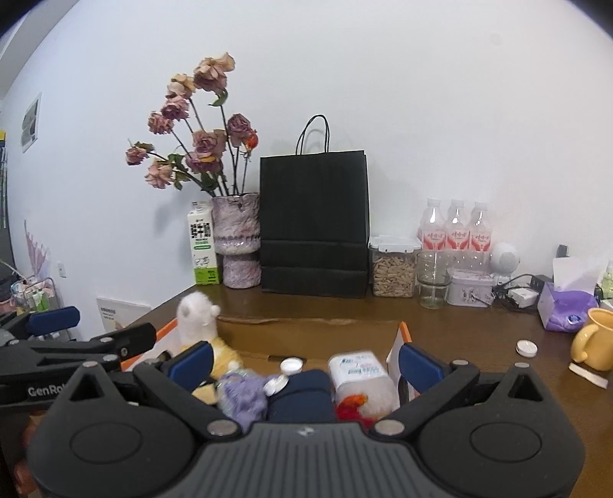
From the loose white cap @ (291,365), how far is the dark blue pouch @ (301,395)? Roughly 12.0 cm
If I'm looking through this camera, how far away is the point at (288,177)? Roughly 62.0 cm
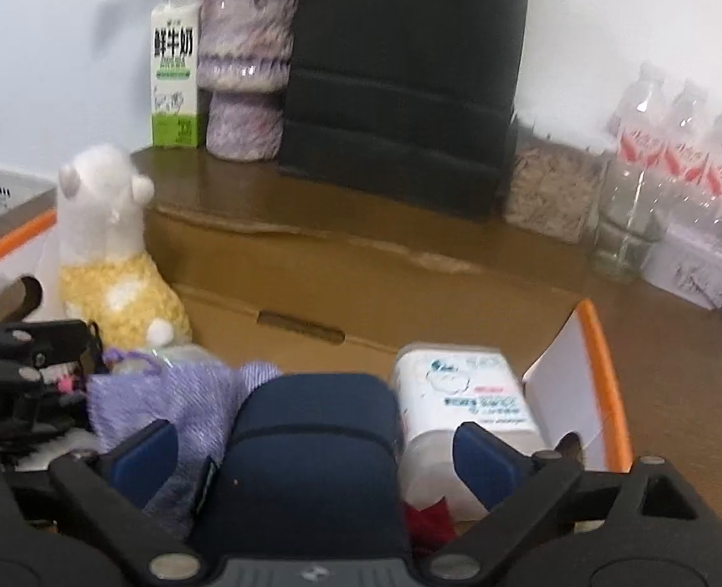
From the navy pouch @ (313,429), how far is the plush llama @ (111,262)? Roughly 14.8 cm
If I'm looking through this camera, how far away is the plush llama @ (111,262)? Roughly 23.5 cm
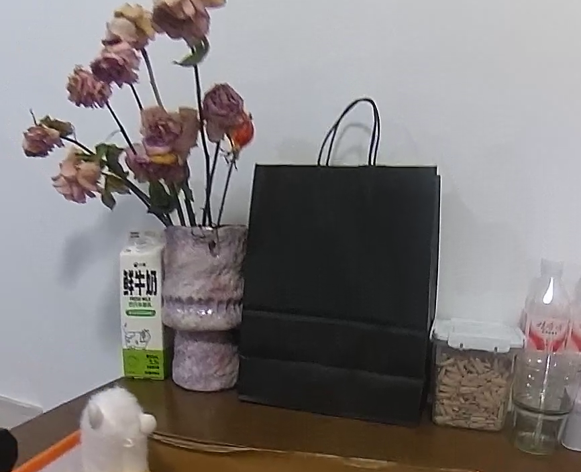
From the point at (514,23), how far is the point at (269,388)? Roughly 64.5 cm
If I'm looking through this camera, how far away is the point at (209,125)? Roughly 62.4 cm
